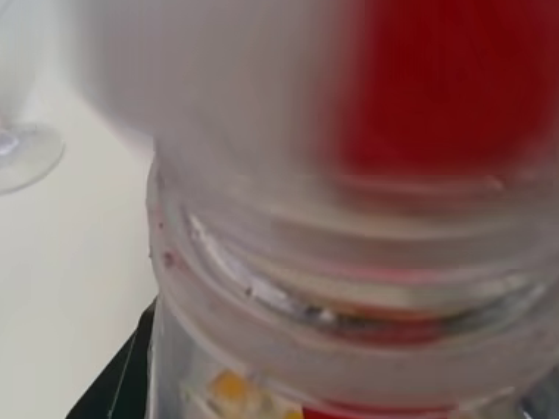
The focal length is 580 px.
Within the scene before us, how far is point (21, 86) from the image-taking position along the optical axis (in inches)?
16.22

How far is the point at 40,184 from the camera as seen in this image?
1.061 ft

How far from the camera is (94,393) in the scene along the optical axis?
0.236 ft

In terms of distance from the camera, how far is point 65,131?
363 mm
